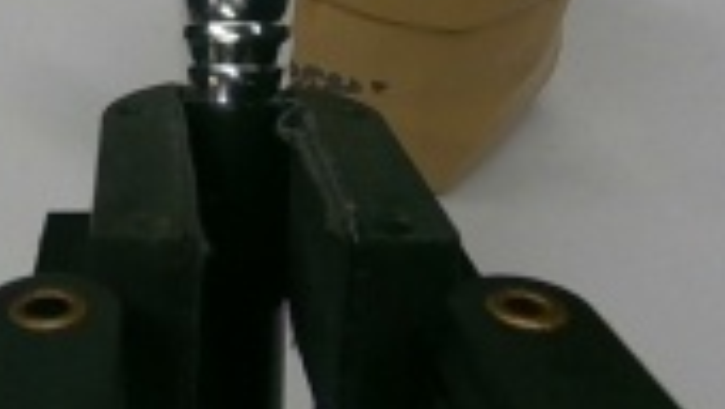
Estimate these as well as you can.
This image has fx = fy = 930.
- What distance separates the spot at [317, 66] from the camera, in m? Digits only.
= 0.202
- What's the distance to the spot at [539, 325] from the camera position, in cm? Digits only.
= 7.1
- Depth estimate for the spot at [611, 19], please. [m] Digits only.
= 0.270
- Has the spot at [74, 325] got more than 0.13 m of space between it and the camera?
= nope
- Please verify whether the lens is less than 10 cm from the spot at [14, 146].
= nope
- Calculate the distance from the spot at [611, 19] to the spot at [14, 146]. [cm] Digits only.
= 16.6
